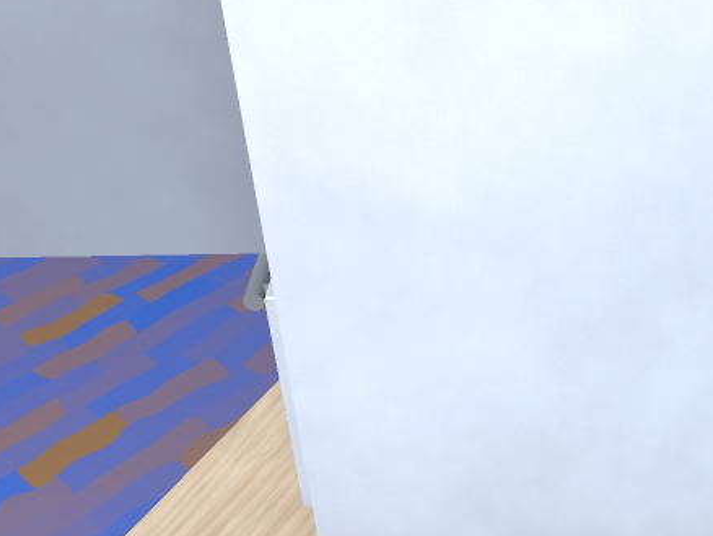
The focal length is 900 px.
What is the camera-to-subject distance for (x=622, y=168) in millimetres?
282

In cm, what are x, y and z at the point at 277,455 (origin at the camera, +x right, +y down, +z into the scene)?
(-4.2, 10.1, 48.1)

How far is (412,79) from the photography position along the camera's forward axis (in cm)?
27.4

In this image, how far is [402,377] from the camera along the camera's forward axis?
13.34 inches

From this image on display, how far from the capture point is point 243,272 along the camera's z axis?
0.638m

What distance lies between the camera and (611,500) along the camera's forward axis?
1.198ft

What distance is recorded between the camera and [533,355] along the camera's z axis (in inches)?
12.87

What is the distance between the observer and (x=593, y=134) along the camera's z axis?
27.7cm

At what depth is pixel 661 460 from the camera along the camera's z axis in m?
0.349

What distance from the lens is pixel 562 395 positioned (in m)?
0.336
